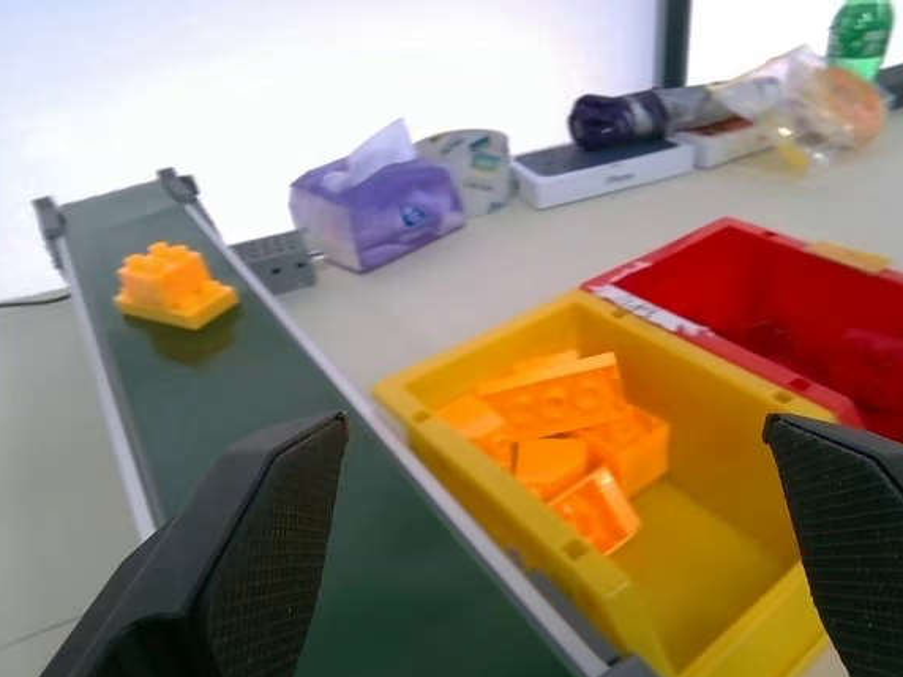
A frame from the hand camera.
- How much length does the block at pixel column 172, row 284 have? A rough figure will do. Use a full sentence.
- Lengthwise, the block at pixel column 172, row 284 comes in at around 6 centimeters.
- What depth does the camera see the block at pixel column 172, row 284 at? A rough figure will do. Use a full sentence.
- The estimated depth of the block at pixel column 172, row 284 from the camera is 32 centimeters.
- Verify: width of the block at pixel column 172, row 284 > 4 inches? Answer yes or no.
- No.
